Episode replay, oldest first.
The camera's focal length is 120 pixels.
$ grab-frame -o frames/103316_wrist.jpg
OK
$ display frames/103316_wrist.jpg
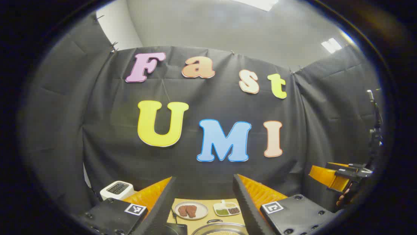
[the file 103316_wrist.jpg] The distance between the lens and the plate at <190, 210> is 52.7 cm.
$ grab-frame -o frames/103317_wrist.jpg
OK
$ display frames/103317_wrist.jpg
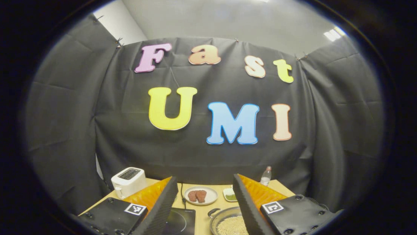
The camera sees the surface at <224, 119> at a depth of 82.0 cm.
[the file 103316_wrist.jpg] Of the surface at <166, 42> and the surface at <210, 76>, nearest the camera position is the surface at <210, 76>.
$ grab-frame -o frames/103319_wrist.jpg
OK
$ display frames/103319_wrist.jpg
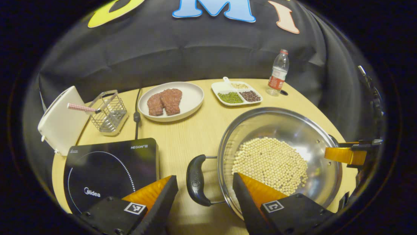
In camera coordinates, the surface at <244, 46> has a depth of 44.3 cm.
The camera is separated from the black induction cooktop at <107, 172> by 13.4 cm.
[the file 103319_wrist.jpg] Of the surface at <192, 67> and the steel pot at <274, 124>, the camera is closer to the steel pot at <274, 124>.
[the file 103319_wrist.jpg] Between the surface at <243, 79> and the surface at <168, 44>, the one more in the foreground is the surface at <168, 44>.
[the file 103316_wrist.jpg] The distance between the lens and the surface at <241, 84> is 95.9 cm.
